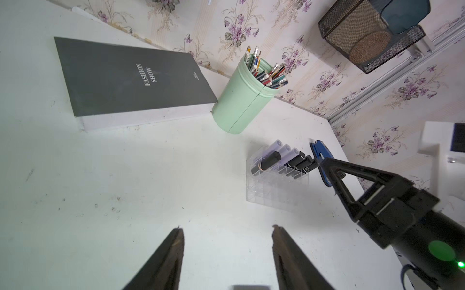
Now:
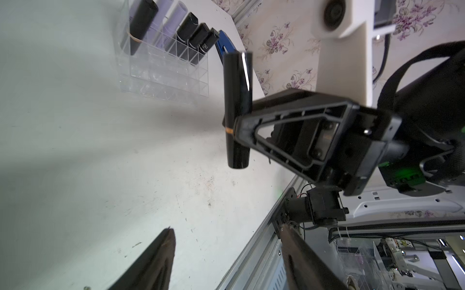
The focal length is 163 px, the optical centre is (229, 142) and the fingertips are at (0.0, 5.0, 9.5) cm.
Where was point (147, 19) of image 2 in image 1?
[273, 163]
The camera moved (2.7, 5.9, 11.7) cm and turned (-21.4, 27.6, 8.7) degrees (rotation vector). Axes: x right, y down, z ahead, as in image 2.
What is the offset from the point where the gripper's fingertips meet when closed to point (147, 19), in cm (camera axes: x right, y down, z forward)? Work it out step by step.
Same point in image 1: (273, 163)
Lens distortion: small, but non-square pixels can throw off triangulation
Depth ~ 20.8 cm
Right of the camera ~ -10.5 cm
Down from the camera ~ -14.8 cm
Offset = (right, down, depth) - fingertips = (-10.5, -14.8, 20.8) - (0.0, 5.0, 9.5) = (-10.5, -19.8, 11.3) cm
Would closing now pinch that exact spot? no
